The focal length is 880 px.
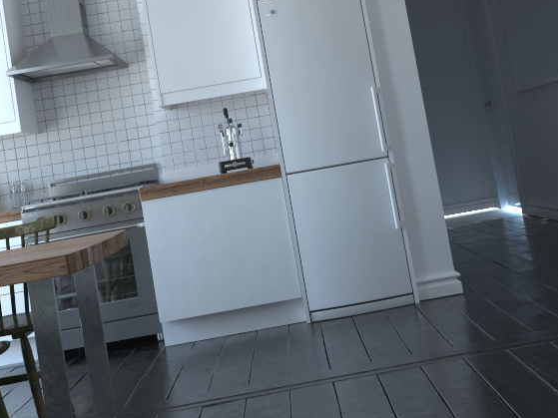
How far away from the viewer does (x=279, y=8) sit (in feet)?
15.8

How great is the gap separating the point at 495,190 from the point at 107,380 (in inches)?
265

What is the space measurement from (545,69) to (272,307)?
3378 millimetres

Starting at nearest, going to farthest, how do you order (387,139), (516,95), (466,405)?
(466,405) → (387,139) → (516,95)

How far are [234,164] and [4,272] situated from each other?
249cm

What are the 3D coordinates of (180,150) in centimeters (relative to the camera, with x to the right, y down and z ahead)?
(-62, -37, 556)

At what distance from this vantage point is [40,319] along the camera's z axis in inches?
114

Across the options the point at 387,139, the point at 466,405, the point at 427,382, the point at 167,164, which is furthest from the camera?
the point at 167,164

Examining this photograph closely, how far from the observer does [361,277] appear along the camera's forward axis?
4871 mm

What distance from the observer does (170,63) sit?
5.16 metres

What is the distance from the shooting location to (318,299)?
4.90 metres

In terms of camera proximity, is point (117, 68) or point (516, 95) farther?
point (516, 95)

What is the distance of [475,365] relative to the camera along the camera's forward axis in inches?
135

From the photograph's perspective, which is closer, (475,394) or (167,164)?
(475,394)

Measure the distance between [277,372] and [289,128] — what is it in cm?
148

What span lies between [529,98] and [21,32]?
172 inches

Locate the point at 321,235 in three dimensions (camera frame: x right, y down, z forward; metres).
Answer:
(0.24, 0.14, 4.87)

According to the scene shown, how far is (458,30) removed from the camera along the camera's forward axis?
9.66 meters

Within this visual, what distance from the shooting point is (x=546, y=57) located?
6864 millimetres

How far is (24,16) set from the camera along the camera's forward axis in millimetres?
5666

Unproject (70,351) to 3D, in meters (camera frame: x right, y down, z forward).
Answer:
(-1.23, 0.83, 5.40)

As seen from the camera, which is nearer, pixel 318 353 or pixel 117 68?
pixel 318 353

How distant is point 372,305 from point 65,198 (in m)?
1.90
